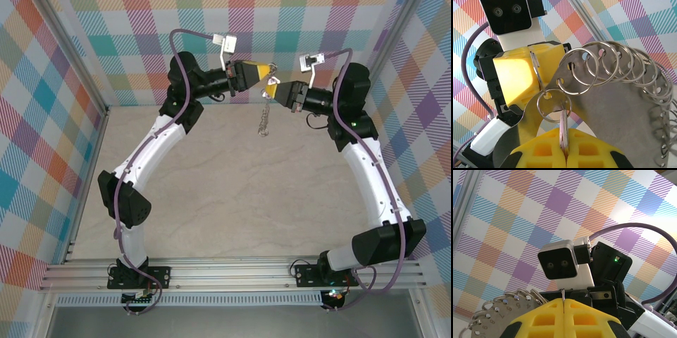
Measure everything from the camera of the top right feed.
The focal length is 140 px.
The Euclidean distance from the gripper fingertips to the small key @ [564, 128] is 20 mm.
